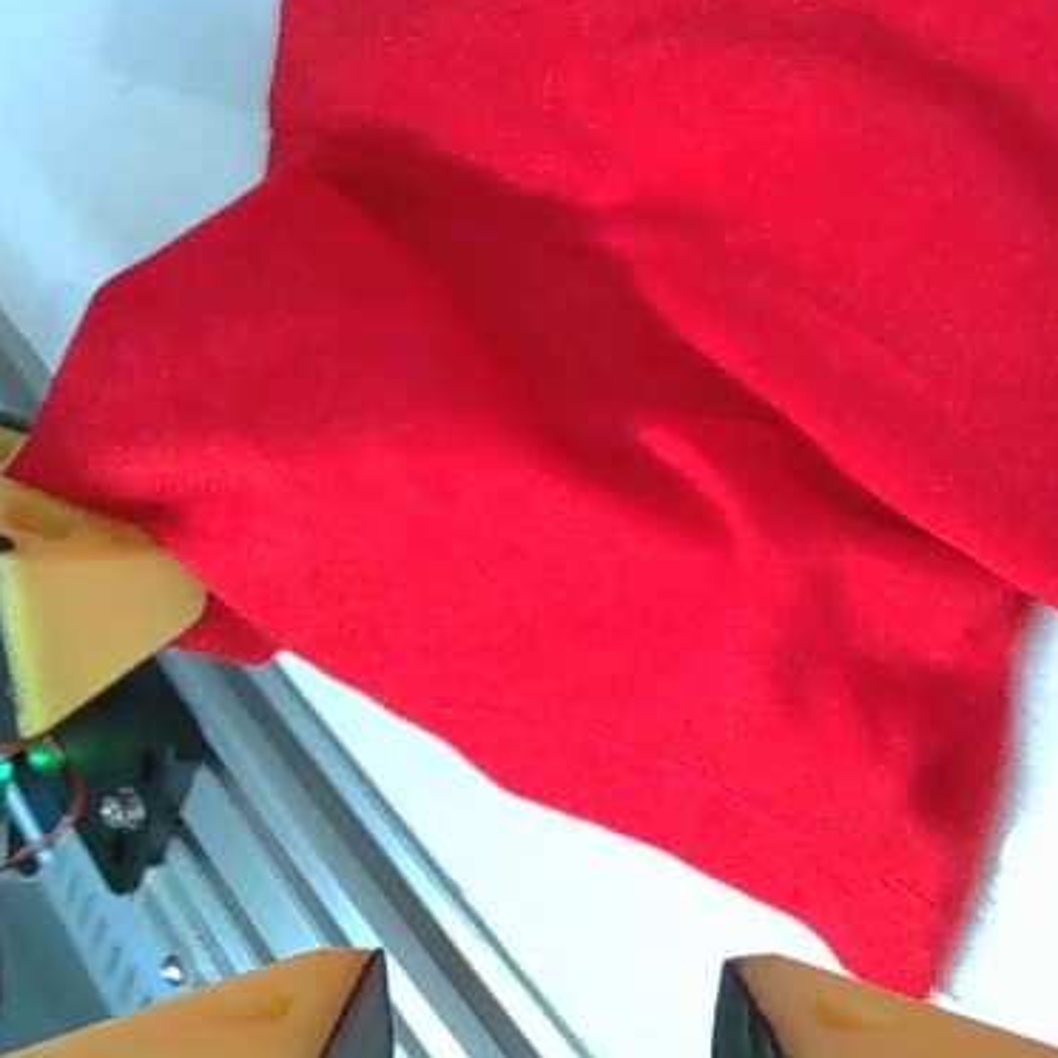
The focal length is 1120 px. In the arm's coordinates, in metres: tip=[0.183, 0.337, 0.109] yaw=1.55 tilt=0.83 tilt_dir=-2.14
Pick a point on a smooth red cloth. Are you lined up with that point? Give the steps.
Smooth red cloth: pixel (703, 314)
Spot straight below the gripper: (997, 802)
Offset right in the picture ≈ -0.050 m
Offset up in the picture ≈ 0.076 m
Picture right, in the arm's axes = (cos(yaw), sin(yaw)) = (cos(1.55), sin(1.55)) = (0.021, 1.000)
Picture up, in the arm's axes = (-sin(yaw), cos(yaw)) = (-1.000, 0.021)
Move = offset right · picture right + offset up · picture up = -0.050 · (0.021, 1.000) + 0.076 · (-1.000, 0.021) = (-0.077, -0.048) m
Target = tip + move = (0.183, 0.337) + (-0.077, -0.048) = (0.106, 0.289) m
Length of the move = √((-0.077)² + (-0.048)²) = 0.091 m
Lined up (within 0.02 m)? 0.091 ≥ 0.02, so no
